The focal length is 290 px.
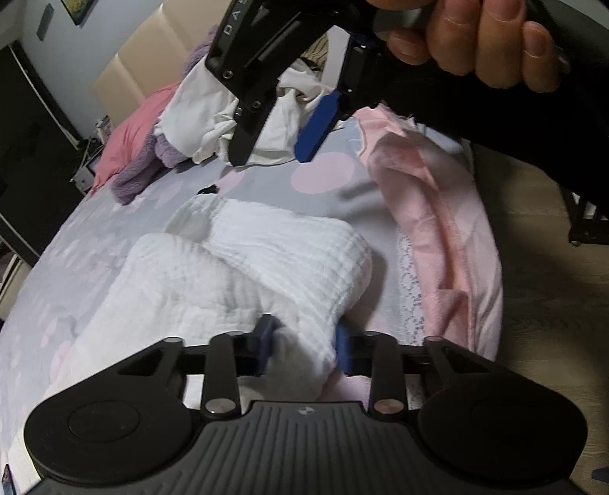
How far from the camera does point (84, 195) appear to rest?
1770 mm

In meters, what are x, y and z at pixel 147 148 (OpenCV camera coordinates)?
(-0.323, -0.205, 0.501)

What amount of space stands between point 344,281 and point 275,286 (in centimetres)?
4.1

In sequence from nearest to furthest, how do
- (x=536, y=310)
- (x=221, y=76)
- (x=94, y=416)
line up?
(x=94, y=416) < (x=221, y=76) < (x=536, y=310)

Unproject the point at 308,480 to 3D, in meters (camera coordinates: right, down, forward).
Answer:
(0.001, 0.042, 0.039)

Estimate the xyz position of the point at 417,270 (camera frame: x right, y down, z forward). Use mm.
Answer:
(61, 12, 145)

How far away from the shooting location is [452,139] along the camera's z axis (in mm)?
252

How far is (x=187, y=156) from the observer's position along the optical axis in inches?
16.24

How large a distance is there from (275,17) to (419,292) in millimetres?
151

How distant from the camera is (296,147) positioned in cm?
20.6

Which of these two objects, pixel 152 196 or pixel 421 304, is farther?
pixel 152 196

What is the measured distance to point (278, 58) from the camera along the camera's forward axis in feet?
0.369

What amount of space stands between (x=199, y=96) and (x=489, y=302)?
1.455ft

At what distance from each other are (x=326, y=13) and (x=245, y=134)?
0.079 meters

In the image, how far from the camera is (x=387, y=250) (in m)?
0.169

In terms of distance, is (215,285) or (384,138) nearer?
(215,285)

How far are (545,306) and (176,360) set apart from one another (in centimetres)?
67.1

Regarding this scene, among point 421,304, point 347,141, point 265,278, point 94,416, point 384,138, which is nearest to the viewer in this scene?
point 94,416

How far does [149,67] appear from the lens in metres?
0.984

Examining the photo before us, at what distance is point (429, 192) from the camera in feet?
0.532

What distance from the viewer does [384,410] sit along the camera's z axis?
0.057 m

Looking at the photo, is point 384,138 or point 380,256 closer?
point 380,256

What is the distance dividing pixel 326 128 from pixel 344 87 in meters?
0.033
